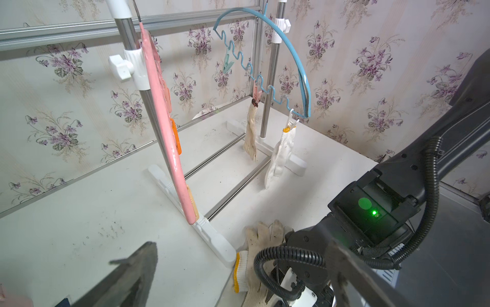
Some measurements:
Operator: remaining gripper advance to the clipped white glove @ (283, 149)?
A. 14.7 cm B. 40.3 cm C. 24.3 cm
Robot: B
Operator: remaining gripper advance to the beige glove @ (262, 239)?
A. 24.2 cm B. 45.4 cm
Robot: A
Operator: How far does the beige glove @ (262, 239) sit to either side of the jaws?
A. 5.5 cm to the right B. 5.5 cm to the left
Robot: A
Operator: How far left/right must the TCP travel to sit in line with the clipped white glove @ (283, 149)?
A. 12.5 cm to the left B. 12.5 cm to the right
Robot: B
